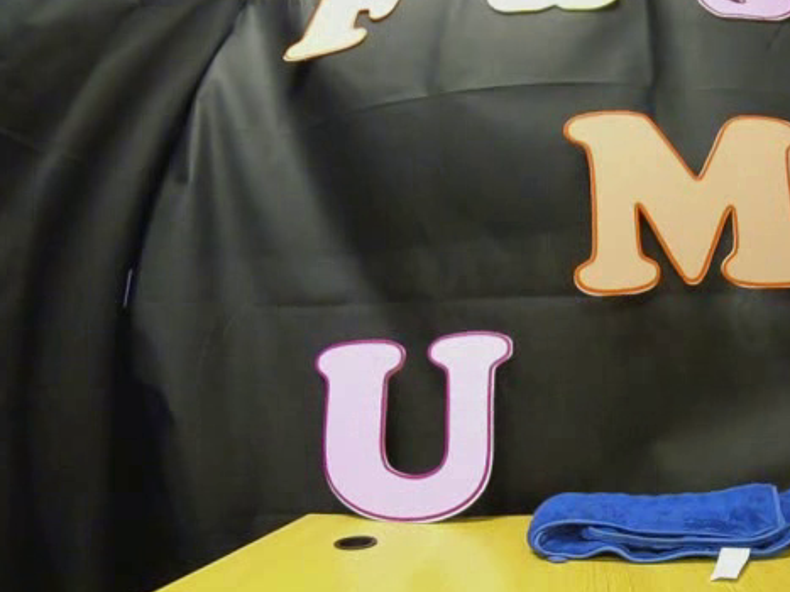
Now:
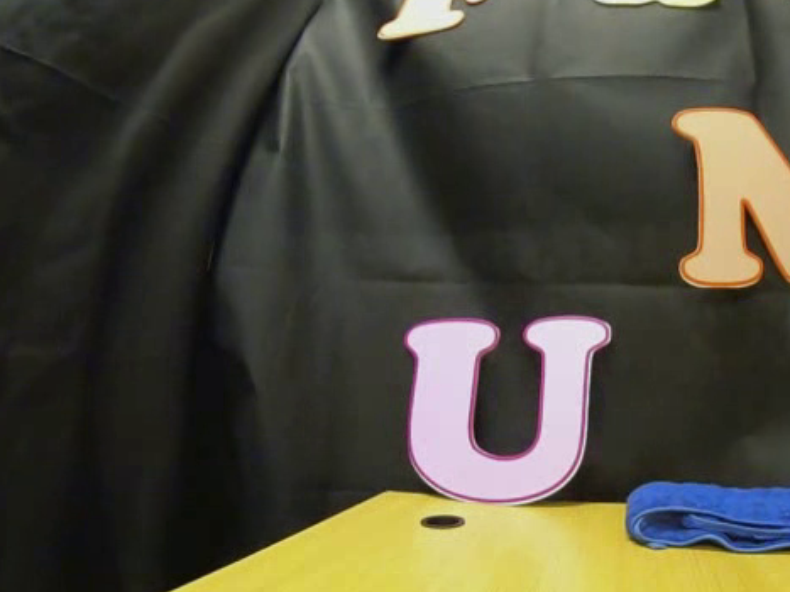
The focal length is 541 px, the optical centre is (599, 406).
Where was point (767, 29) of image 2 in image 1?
[668, 27]
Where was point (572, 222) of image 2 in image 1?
[469, 237]
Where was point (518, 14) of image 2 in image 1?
[419, 28]
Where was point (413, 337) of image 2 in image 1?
[323, 361]
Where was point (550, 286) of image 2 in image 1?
[452, 302]
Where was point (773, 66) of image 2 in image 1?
[673, 65]
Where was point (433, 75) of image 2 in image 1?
[335, 96]
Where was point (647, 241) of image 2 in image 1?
[544, 250]
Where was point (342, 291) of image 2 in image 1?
[253, 319]
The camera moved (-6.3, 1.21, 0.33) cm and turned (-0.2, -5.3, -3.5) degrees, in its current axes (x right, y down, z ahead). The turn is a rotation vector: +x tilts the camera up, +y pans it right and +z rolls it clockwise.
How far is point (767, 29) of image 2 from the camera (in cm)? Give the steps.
Match in image 1: (668, 27)
Lens distortion: too large to triangulate
Depth ≈ 67.3 cm
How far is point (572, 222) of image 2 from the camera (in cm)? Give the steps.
Match in image 1: (469, 237)
Lens distortion: too large to triangulate
Depth ≈ 73.3 cm
